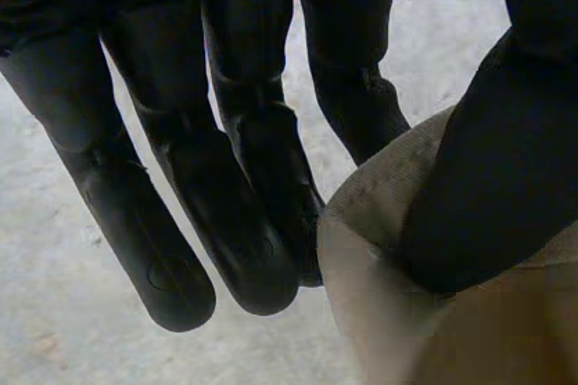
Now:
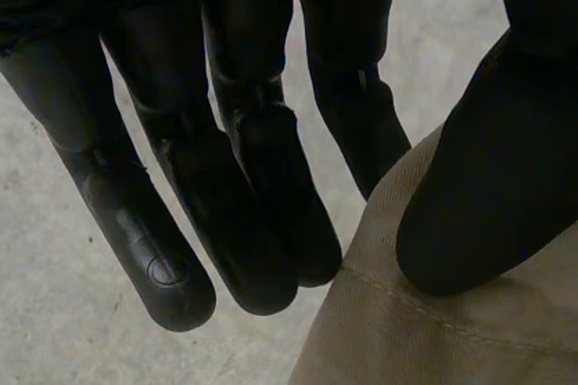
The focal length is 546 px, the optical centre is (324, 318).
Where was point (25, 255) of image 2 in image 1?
[120, 355]
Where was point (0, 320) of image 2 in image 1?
out of view
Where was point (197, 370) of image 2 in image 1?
out of view
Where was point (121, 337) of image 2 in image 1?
out of view
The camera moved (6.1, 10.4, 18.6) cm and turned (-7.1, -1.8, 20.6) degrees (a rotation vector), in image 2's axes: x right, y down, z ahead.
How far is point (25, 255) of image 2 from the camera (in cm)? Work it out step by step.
In image 1: (120, 355)
Lens distortion: small
Corrected for the turn = (120, 355) rotated by (7.1, 1.8, -20.6) degrees = (154, 354)
Disparity in x = 154 - 25 = 129 px
Pixels from centre = 154 - 324 = -170 px
Depth = (focal length * move right - pixels from centre * move ahead) / disparity = (546 * 6.1 - (-170) * 18.6) / 129 = (3330.6 - (-3162)) / 129 = 6492.6 / 129 = 50.3 cm
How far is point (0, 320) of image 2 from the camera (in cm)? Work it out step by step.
In image 1: out of view, so can't triangulate
Estimated depth ~ 49.1 cm
